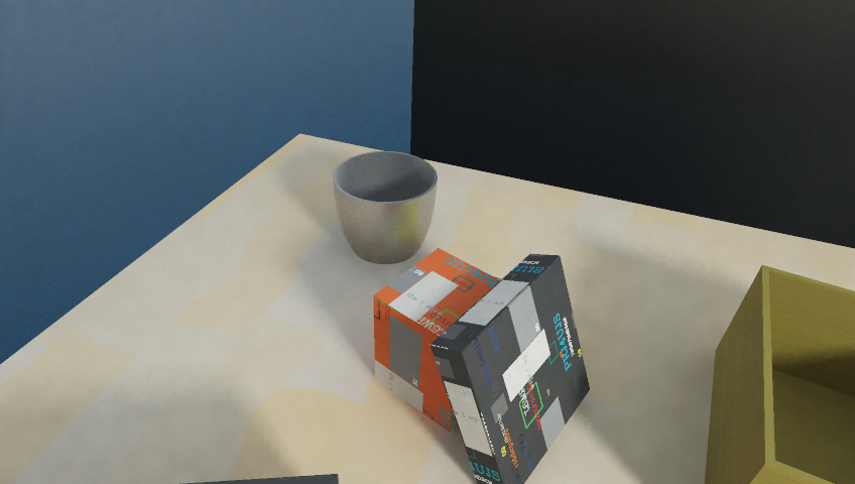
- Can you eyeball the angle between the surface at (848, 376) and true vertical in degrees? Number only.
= 0
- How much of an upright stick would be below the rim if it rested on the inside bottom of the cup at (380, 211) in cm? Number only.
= 5
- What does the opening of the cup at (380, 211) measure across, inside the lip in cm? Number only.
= 6
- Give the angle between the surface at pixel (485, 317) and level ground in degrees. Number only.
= 25
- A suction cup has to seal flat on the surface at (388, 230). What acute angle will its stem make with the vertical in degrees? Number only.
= 85
